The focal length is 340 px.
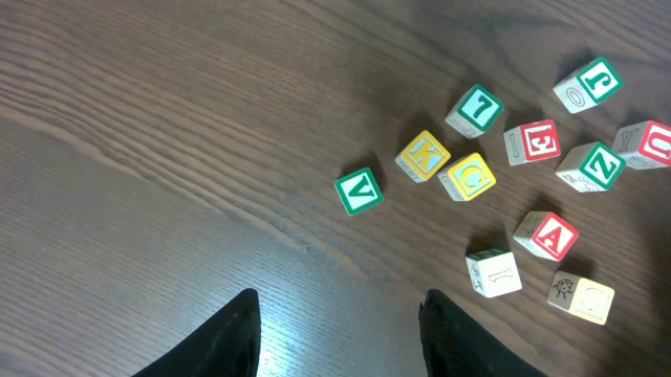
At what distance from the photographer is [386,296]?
0.295 metres

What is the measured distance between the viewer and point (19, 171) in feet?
0.983

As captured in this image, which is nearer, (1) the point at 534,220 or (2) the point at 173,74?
(1) the point at 534,220

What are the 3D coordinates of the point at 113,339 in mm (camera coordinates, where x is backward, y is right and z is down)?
(-292, -195, 131)

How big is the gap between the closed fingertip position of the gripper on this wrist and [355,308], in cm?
21.2

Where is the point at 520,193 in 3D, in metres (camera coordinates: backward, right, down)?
(-0.301, 0.162, 0.004)

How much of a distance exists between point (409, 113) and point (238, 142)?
154mm

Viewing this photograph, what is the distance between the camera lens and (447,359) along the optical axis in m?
0.075

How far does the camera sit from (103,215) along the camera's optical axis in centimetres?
29.8

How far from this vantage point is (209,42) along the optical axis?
307 millimetres

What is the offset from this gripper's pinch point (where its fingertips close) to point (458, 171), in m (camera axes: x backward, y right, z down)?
(-0.175, 0.097, -0.048)

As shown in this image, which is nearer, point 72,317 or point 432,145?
point 432,145

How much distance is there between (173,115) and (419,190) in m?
0.229

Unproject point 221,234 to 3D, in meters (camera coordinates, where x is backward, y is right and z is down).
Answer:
(-0.297, -0.102, 0.039)

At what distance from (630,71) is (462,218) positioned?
0.674ft

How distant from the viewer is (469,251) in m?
0.298

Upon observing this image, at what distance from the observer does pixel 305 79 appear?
1.001 ft

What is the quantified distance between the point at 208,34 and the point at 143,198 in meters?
0.159

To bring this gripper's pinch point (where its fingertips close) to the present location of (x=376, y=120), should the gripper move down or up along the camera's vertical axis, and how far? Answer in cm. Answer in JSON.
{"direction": "up", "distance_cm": 9.4}

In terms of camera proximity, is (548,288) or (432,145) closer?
(432,145)

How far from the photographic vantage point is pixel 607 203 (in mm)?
300

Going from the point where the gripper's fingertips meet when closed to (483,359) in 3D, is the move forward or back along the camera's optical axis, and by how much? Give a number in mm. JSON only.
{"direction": "back", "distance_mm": 36}

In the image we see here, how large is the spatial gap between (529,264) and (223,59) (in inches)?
12.92

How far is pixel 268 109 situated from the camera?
304 mm

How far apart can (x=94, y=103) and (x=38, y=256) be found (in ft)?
0.471
